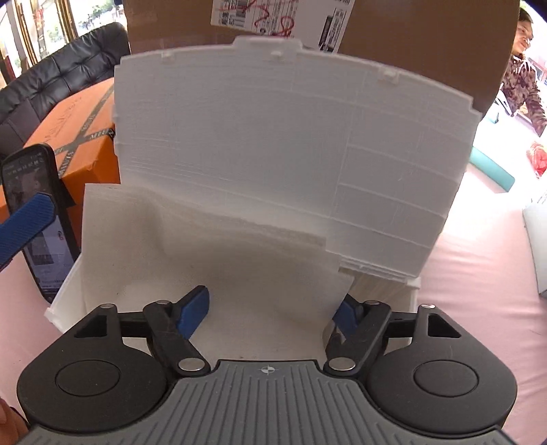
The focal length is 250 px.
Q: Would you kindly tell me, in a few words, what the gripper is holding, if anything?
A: Nothing appears to be held
Q: What's the depth of the white storage box at column 415, row 284 in this frame?
A: It's 126 millimetres away.
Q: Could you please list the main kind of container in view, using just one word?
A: Boxes
Q: Which is nearer in depth, pixel column 270, row 39 or pixel column 211, row 138?
A: Pretty sure it's pixel column 270, row 39.
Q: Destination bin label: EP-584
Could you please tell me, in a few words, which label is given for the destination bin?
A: EP-584
Q: Tell me the distance from the viewpoint to the raised lid at column 290, row 143.
A: Its depth is about 117 millimetres.
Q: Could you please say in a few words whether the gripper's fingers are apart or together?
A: Apart, the gripper is open
Q: Pixel column 422, row 182 vs pixel column 443, row 108: how much deeper into the scene is the first?
A: Depth difference is 20 millimetres.
